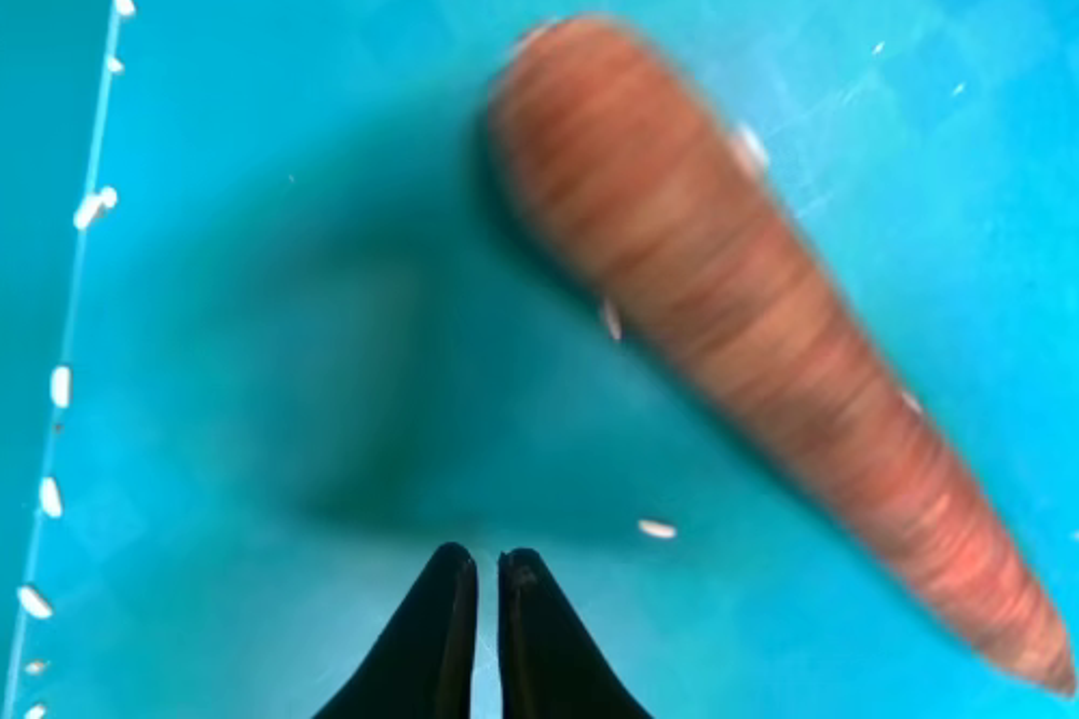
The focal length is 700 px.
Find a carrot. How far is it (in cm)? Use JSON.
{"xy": [644, 199], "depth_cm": 10.6}
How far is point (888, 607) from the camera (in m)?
0.117
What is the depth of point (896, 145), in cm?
10.9
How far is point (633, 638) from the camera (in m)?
0.119
